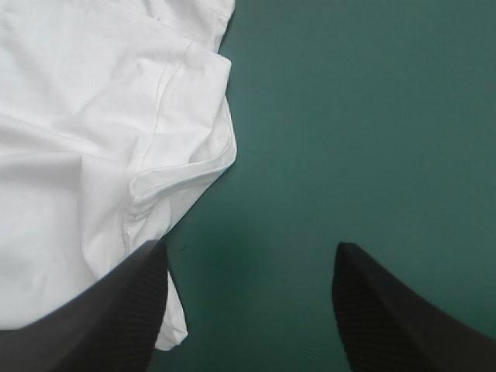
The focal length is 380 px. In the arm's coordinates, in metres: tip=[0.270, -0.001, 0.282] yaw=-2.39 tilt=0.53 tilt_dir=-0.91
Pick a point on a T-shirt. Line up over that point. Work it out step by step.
T-shirt: pixel (116, 125)
Going straight down, the gripper lands at: (234, 245)
Error right in the picture ≈ -0.099 m
Error up in the picture ≈ 0.096 m
Picture right, in the arm's axes = (cos(yaw), sin(yaw)) = (cos(-2.39), sin(-2.39)) = (-0.731, -0.683)
Picture up, in the arm's axes = (-sin(yaw), cos(yaw)) = (0.683, -0.731)
Move = error right · picture right + error up · picture up = -0.099 · (-0.731, -0.683) + 0.096 · (0.683, -0.731) = (0.138, -0.003) m
New position = tip + move = (0.270, -0.001) + (0.138, -0.003) = (0.408, -0.004) m
Distance to move = √(0.138² + (-0.003)²) = 0.138 m
Lined up to begin with (within 0.02 m)? 0.138 ≥ 0.02, so no
